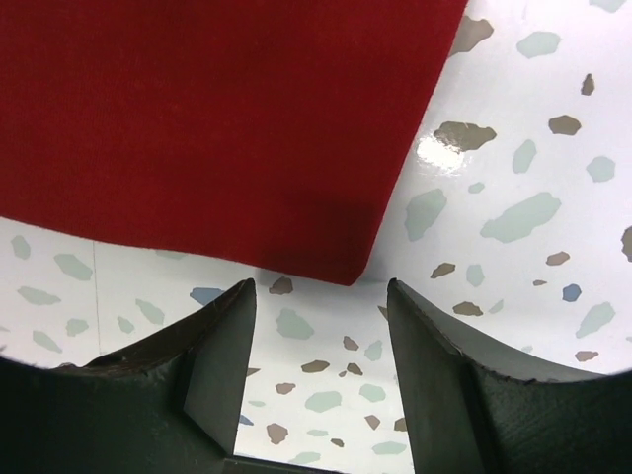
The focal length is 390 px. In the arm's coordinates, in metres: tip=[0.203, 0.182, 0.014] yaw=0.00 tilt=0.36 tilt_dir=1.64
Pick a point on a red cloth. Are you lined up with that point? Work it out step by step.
Red cloth: pixel (240, 130)
Going straight down, the gripper lands at: (320, 287)
Offset right in the image ≈ -0.023 m
Offset up in the image ≈ 0.061 m
Image right, in the arm's axes = (cos(yaw), sin(yaw)) = (cos(0.00), sin(0.00)) = (1.000, 0.000)
Image up, in the arm's axes = (-sin(yaw), cos(yaw)) = (0.000, 1.000)
Move = offset right × image right + offset up × image up = -0.023 × (1.000, 0.000) + 0.061 × (0.000, 1.000) = (-0.023, 0.061) m
New position = tip + move = (0.203, 0.182) + (-0.023, 0.061) = (0.180, 0.243) m
Distance to move = √((-0.023)² + 0.061²) = 0.065 m
Lined up (within 0.02 m)? 0.065 ≥ 0.02, so no
